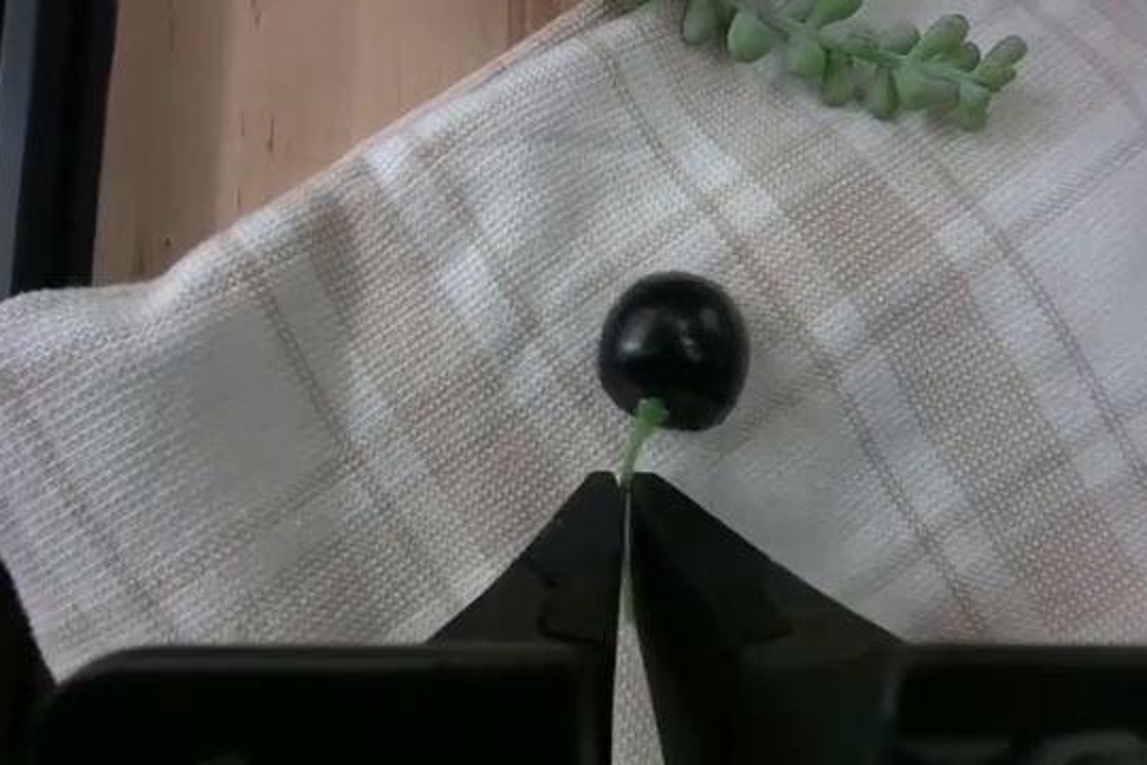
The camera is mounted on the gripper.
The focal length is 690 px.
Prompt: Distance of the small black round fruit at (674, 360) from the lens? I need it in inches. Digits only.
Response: 4.1

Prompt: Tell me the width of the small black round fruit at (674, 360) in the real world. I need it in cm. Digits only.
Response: 2.3

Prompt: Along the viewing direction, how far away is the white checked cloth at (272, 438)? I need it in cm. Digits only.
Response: 11.3

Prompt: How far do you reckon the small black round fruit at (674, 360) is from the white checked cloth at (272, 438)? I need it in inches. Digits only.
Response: 2.6

